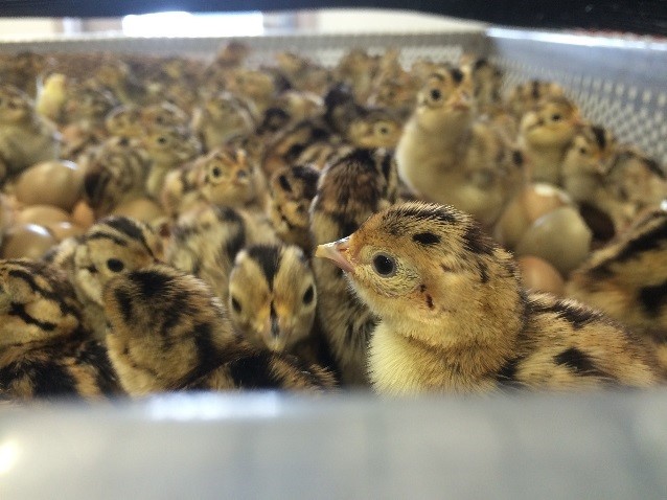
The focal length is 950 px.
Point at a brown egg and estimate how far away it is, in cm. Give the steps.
Pixel: (527, 211)
Endpoints: (496, 237), (557, 187)
Apparent span = √((557 − 496)² + (237 − 187)²) = 79 px
Real span ≈ 3.5 cm
Depth = focal length × real span / apparent span = 950 × 3.5 / 79 = 42.1 cm
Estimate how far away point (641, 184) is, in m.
0.41
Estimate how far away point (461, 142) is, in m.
0.42
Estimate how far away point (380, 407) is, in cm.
16.2
